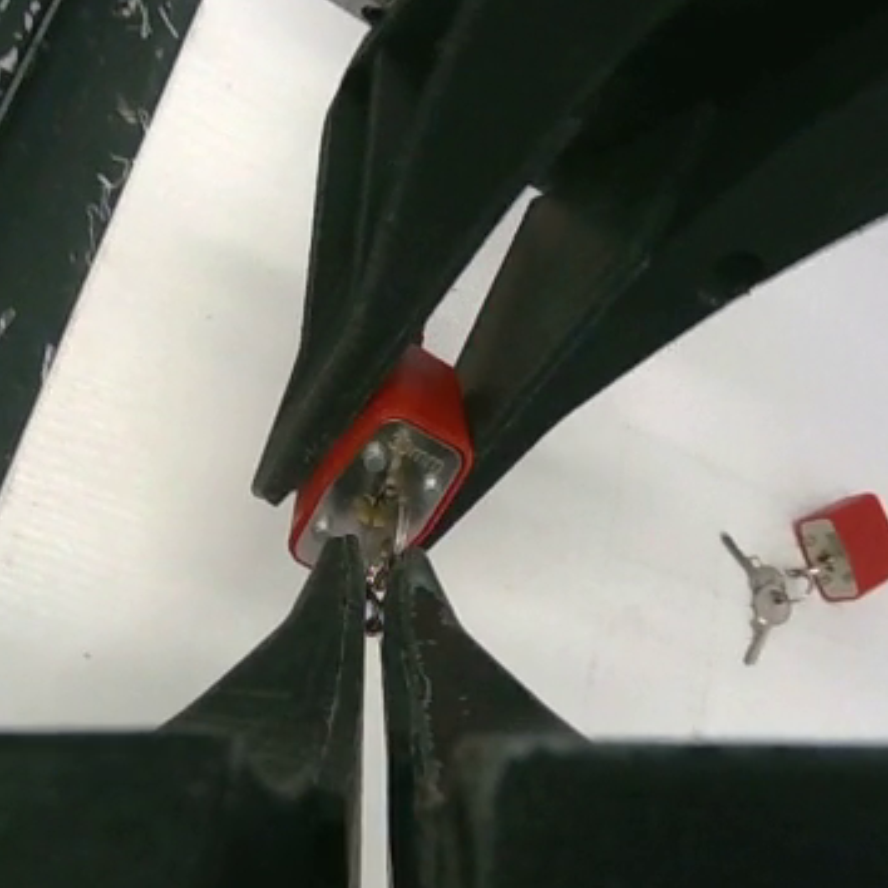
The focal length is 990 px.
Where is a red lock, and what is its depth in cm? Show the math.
Location: (405, 450)
Opposite edges: (342, 438), (441, 515)
Apparent size = sqrt((441 - 342)**2 + (515 - 438)**2) = 125 px
True size ~ 2.0 cm
Distance from the camera = focal length * true size / apparent size = 990 * 2.0 / 125 = 15.8 cm
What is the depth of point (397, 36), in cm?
15.7
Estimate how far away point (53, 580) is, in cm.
26.2
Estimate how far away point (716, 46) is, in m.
0.132
